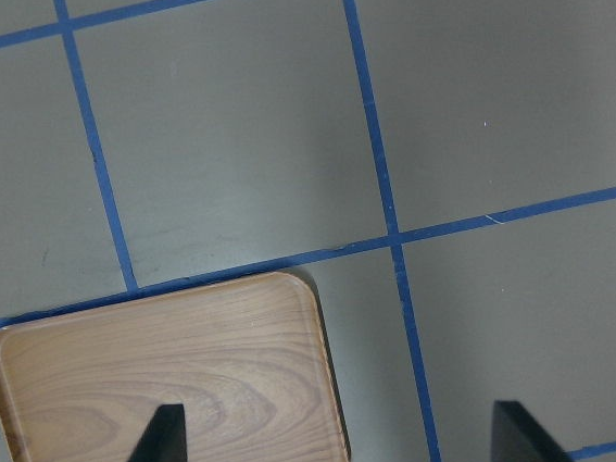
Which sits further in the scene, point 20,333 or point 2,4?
point 20,333

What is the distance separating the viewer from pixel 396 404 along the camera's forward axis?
1.561 ft

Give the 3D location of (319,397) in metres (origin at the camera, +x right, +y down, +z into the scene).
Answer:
(0.011, 0.156, 0.471)

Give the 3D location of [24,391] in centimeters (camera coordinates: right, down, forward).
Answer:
(-26.5, 15.1, 46.4)

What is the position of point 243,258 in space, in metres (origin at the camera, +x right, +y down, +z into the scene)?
(-0.058, 0.025, 0.457)

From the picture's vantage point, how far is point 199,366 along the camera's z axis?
18.32 inches

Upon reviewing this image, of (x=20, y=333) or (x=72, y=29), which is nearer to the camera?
(x=72, y=29)

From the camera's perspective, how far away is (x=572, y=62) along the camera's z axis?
0.444 meters

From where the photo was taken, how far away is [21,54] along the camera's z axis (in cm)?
43.2

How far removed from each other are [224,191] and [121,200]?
0.305 feet

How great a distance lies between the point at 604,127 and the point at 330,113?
242 millimetres

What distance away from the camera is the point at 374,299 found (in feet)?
1.521

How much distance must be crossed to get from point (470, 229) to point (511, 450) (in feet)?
1.122

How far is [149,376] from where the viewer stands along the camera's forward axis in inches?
18.33

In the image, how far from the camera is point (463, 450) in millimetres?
483

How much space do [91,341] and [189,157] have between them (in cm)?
19.4

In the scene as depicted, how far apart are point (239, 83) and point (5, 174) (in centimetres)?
22.4

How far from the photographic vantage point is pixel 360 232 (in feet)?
1.497

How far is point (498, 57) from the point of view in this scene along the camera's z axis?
441 mm

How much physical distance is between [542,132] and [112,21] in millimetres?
387
